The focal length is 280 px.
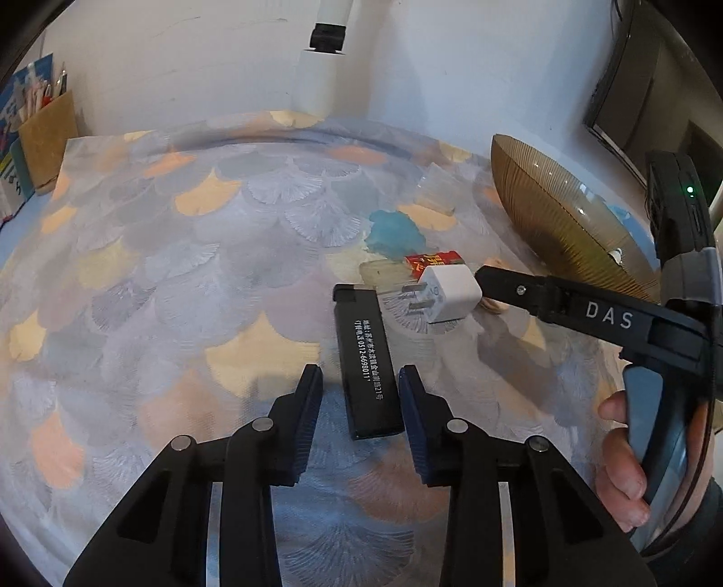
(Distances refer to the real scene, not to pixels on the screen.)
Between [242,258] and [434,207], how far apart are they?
0.576 ft

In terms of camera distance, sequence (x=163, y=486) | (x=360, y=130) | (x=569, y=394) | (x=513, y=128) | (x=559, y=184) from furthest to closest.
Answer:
(x=513, y=128)
(x=559, y=184)
(x=360, y=130)
(x=569, y=394)
(x=163, y=486)

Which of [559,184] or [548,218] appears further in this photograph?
[559,184]

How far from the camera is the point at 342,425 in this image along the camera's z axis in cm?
11.7

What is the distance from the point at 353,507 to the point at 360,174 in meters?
0.231

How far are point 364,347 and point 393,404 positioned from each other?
0.030 meters

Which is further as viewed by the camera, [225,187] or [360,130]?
[360,130]

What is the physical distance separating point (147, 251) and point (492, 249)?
0.900 ft

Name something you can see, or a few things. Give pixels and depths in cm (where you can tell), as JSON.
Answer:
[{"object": "white post", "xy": [323, 59]}, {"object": "cardboard pen holder", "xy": [47, 135]}, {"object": "dark monitor", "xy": [641, 99]}, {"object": "white plug adapter", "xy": [447, 291], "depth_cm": 14.6}]

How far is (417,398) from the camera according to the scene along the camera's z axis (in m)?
0.092

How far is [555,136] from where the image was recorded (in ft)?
1.067

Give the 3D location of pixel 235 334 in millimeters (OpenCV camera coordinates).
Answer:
(-62, 17, 131)

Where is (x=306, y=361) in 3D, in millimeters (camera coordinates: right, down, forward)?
(-25, 29, 132)

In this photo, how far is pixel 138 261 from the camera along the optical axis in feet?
0.460

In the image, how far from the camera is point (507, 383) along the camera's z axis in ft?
0.482

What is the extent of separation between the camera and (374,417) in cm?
11.2

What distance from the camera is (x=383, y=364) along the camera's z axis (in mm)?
125

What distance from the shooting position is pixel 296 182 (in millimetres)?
195
